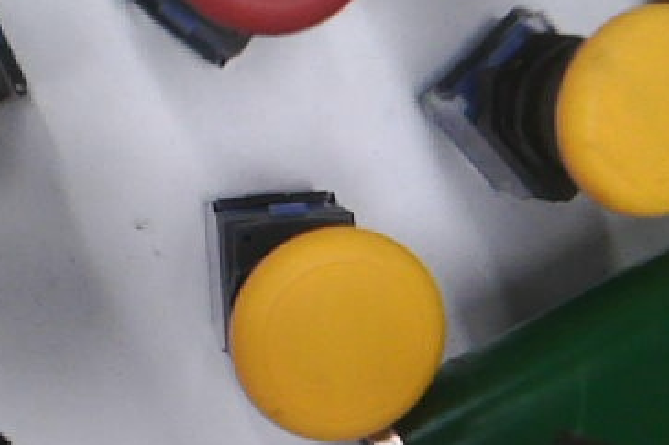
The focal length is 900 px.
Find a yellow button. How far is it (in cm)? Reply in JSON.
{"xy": [336, 339], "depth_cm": 15.3}
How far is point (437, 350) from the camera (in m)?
0.158
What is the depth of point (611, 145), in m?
0.160
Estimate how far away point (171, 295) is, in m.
0.223
